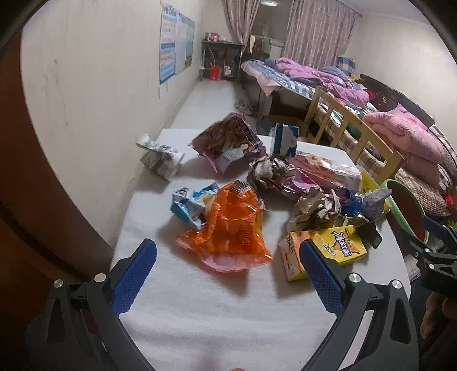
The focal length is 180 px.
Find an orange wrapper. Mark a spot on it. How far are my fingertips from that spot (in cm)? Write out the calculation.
Where the fingertips would meet: at (228, 238), depth ≈ 13.1 cm
Orange wrapper: at (228, 228), depth ≈ 20.3 cm
Ahead = object depth - fingertip depth = 20.3 - 13.1 = 7.2 cm
Right of the fingertips ≈ 0.0 cm
Down from the fingertips ≈ 0.8 cm
Straight-line distance = √(ahead² + right² + down²) = √(7.2² + 0.0² + 0.8²) = 7.2 cm
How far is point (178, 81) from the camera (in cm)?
134.5
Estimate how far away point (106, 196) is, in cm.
54.1
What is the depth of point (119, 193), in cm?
65.1
